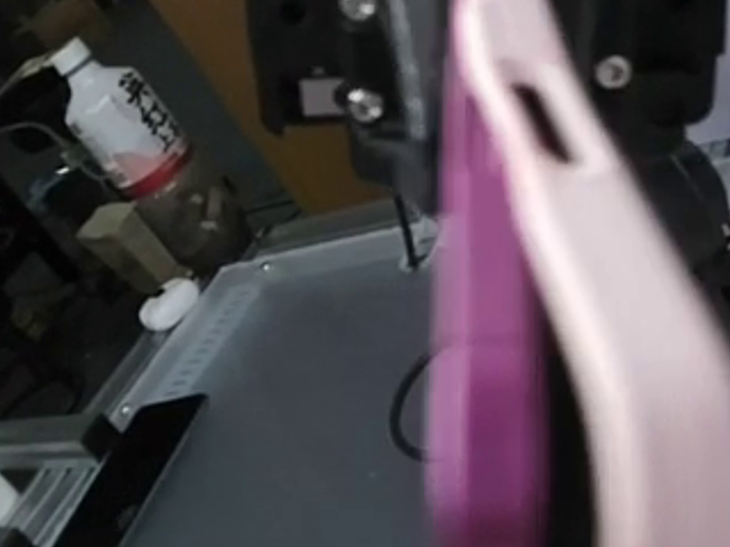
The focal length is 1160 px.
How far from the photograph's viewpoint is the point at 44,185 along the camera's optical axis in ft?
11.87

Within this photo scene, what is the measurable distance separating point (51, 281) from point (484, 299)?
3752 mm

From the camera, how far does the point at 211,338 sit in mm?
907

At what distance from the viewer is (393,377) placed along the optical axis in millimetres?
717

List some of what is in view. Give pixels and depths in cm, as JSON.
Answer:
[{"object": "phone", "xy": [489, 418], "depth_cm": 9.0}, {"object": "case", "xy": [628, 418], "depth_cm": 8.6}]

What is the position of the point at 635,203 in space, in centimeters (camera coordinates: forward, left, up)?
(10.6, -2.5, 0.6)

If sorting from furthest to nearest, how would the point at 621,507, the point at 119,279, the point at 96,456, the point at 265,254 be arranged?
1. the point at 119,279
2. the point at 265,254
3. the point at 96,456
4. the point at 621,507

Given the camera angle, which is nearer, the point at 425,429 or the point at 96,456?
the point at 425,429

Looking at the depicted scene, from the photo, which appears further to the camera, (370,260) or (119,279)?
(119,279)

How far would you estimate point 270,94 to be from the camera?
25.4cm

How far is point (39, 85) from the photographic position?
3.39 metres

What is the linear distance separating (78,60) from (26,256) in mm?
2894

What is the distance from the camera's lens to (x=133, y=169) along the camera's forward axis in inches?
37.79

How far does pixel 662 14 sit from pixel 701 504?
0.557ft

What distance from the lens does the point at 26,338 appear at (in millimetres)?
3338

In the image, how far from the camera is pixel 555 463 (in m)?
0.09

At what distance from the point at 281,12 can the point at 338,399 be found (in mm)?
511

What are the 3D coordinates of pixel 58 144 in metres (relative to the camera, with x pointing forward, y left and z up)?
(3.537, 0.952, 0.401)
